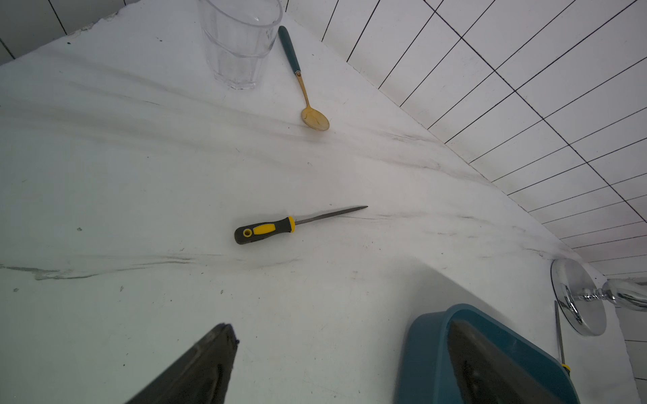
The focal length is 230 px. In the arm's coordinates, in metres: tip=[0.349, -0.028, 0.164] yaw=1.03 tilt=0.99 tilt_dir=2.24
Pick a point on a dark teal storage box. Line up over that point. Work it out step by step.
Dark teal storage box: at (428, 384)
Spot straight below the gripper: (258, 322)
Error right in the picture ≈ 0.149 m
Error up in the picture ≈ -0.050 m
Picture right, in the arm's axes = (cos(yaw), sin(yaw)) = (cos(1.03), sin(1.03)) = (0.515, 0.857)
Picture up, in the arm's axes = (-sin(yaw), cos(yaw)) = (-0.857, 0.515)
Move = error right × picture right + error up × picture up = 0.149 × (0.515, 0.857) + (-0.050) × (-0.857, 0.515) = (0.120, 0.102) m
Target = tip + move = (0.349, -0.028) + (0.120, 0.102) = (0.469, 0.074) m
Length of the move = √(0.120² + 0.102²) = 0.157 m
Lined up already (within 0.02 m)? 0.157 ≥ 0.02, so no
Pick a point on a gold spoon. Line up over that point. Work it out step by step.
Gold spoon: at (313, 116)
Spot straight below the gripper: (258, 322)
Error right in the picture ≈ 0.042 m
Error up in the picture ≈ 0.243 m
Picture right, in the arm's axes = (cos(yaw), sin(yaw)) = (cos(1.03), sin(1.03)) = (0.515, 0.857)
Picture up, in the arm's axes = (-sin(yaw), cos(yaw)) = (-0.857, 0.515)
Move = error right × picture right + error up × picture up = 0.042 × (0.515, 0.857) + 0.243 × (-0.857, 0.515) = (-0.187, 0.161) m
Target = tip + move = (0.349, -0.028) + (-0.187, 0.161) = (0.162, 0.133) m
Length of the move = √((-0.187)² + 0.161²) = 0.247 m
Lined up already (within 0.02 m)? 0.247 ≥ 0.02, so no
